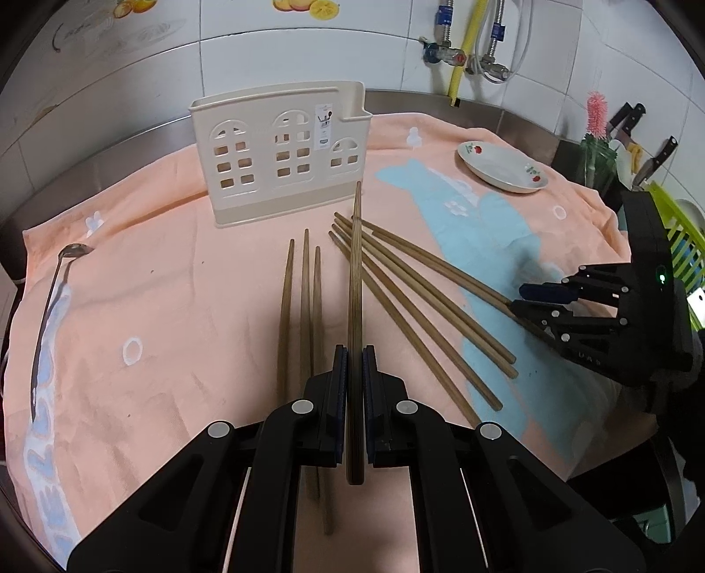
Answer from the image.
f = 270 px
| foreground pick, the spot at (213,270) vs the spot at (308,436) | The spot at (308,436). |
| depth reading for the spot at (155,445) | 0.127 m. |
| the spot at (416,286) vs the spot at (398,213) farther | The spot at (398,213). |
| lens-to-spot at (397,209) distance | 0.327 m. |
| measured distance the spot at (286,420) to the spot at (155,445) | 0.152 m. |
